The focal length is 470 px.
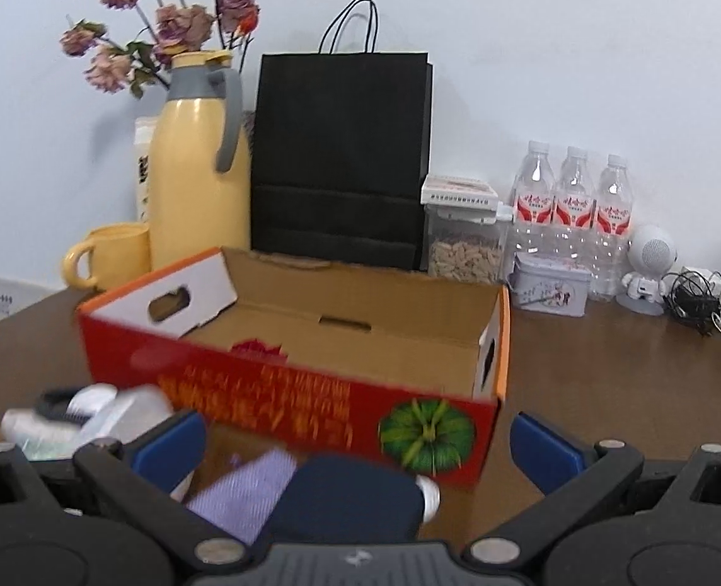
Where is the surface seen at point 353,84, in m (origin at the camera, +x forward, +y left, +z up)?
(0.600, 0.010, 0.287)

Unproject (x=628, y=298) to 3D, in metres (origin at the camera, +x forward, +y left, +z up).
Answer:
(0.647, -0.417, -0.007)

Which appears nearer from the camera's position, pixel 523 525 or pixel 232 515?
pixel 523 525

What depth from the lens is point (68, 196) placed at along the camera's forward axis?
0.901m

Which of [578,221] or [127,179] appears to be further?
[127,179]

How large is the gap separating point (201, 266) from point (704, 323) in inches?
27.73

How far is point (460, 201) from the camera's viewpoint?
565 mm

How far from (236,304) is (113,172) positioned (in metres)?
0.539

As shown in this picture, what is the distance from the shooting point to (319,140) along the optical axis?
636 millimetres

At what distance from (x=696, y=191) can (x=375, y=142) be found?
0.531 m

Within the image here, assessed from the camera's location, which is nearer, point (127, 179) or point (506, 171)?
point (506, 171)

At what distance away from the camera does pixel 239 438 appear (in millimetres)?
314

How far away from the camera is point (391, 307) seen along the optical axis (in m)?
0.496

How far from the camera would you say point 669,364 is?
1.500ft

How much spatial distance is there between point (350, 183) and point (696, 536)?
62.4 cm

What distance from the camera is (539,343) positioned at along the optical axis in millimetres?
504

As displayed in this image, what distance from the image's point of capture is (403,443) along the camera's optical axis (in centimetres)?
27.7
